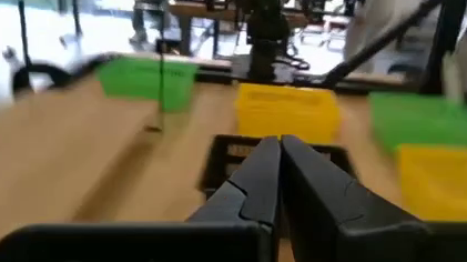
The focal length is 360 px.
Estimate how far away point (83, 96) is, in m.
0.532
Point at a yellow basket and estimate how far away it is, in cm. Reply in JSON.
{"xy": [465, 184], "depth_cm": 46.5}
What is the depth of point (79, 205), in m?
0.305
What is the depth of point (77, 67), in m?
0.730
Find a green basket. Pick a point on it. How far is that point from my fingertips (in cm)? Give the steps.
Where the fingertips would meet: at (278, 151), depth ≈ 11.0 cm
Green basket: at (129, 76), depth ≈ 63.2 cm
Ahead = object depth - fingertip depth = 63.2 - 11.0 = 52.2 cm
Right of the fingertips ≈ -21.4 cm
Down from the fingertips ≈ -4.2 cm
Straight-line distance = √(ahead² + right² + down²) = √(52.2² + (-21.4)² + (-4.2)²) = 56.6 cm
